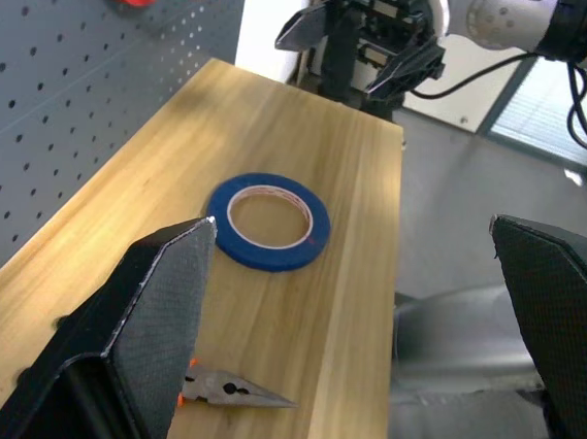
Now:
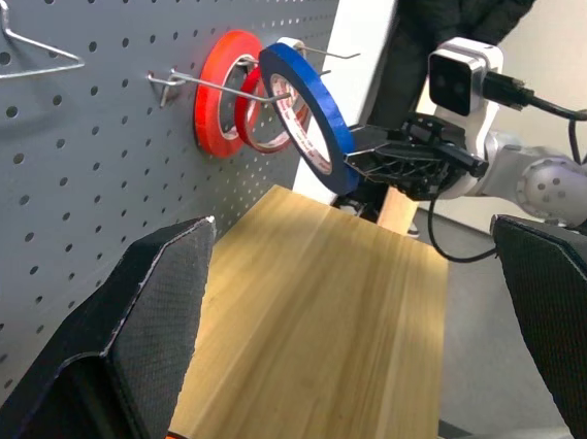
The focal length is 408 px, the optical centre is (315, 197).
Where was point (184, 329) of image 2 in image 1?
on the gripper
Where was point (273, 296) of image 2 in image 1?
[218, 175]
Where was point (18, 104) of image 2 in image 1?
out of view
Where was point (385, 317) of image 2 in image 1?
[339, 191]
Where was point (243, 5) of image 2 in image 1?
out of view
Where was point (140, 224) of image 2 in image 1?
[34, 87]
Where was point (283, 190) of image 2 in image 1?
[222, 64]
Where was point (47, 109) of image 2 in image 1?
out of view
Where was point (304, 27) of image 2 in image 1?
out of view
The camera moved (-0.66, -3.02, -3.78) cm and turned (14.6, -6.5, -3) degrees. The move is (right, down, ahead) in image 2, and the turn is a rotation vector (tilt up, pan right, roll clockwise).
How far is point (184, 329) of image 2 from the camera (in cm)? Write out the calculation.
Match in image 1: it moves with the camera, so can't triangulate
Depth ≈ 8.3 cm
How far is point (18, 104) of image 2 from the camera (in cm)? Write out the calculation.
Match in image 1: out of view, so can't triangulate
Depth ≈ 18.4 cm
